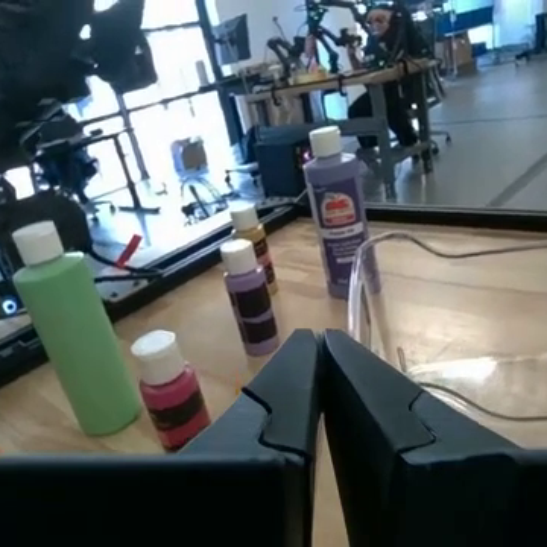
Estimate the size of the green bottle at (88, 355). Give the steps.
True size ~ 16.3 cm
Opposite edges: (29, 226), (121, 428)
Apparent size = sqrt((121 - 29)**2 + (428 - 226)**2) = 222 px
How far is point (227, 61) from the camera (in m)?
4.09
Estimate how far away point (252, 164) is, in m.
4.17
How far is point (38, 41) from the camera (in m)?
0.36
